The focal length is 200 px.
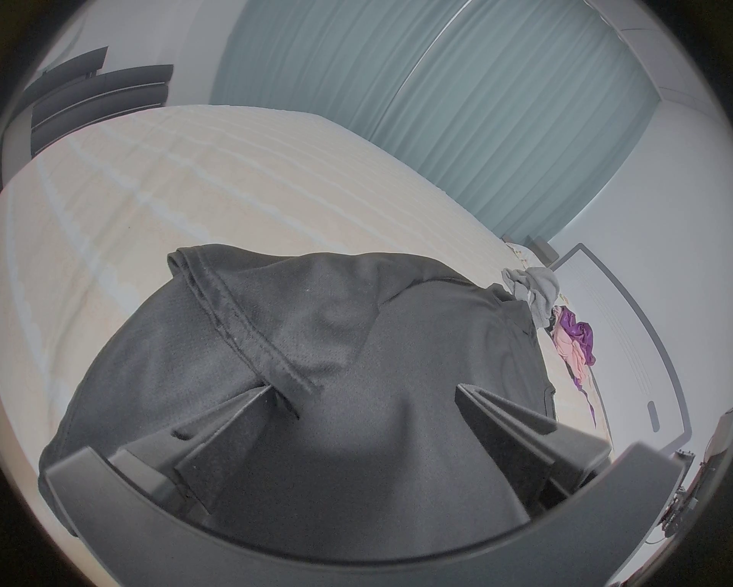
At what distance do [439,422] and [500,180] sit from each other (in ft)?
5.545

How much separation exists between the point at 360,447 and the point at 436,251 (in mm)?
318

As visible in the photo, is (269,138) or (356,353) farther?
(269,138)

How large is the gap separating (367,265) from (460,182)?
1524 millimetres

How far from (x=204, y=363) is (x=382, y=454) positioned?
113mm

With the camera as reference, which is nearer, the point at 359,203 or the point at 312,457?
the point at 312,457

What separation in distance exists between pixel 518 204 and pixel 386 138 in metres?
1.135

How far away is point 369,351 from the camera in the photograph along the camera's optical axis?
141 millimetres

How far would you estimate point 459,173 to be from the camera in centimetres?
122.9

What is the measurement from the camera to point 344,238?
8.58 inches

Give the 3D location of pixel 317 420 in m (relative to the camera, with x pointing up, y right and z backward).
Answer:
(-0.069, -0.027, -0.095)

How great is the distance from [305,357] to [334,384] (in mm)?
24

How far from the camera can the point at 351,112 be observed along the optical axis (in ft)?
3.576

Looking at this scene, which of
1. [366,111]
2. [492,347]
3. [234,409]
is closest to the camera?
[234,409]

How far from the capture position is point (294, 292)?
12.9 centimetres

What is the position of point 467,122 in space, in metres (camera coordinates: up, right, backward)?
(1.152, 0.684, -0.981)

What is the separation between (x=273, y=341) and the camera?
0.103 metres

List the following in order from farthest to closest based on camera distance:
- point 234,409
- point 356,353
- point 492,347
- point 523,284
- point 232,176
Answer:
1. point 523,284
2. point 492,347
3. point 232,176
4. point 356,353
5. point 234,409

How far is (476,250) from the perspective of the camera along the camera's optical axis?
51.8 cm

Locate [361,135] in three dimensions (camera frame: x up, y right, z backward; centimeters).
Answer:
(113.9, -3.4, -119.6)

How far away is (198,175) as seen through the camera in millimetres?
160

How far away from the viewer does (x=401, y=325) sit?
0.175m
